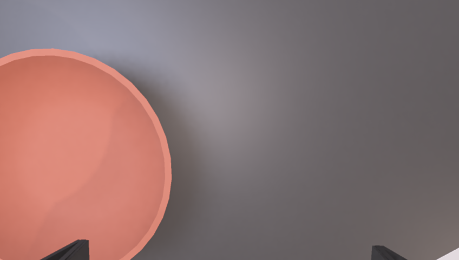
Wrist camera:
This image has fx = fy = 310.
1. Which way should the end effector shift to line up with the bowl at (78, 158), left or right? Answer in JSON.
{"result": "left"}
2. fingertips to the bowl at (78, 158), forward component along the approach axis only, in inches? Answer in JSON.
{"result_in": 2.4}
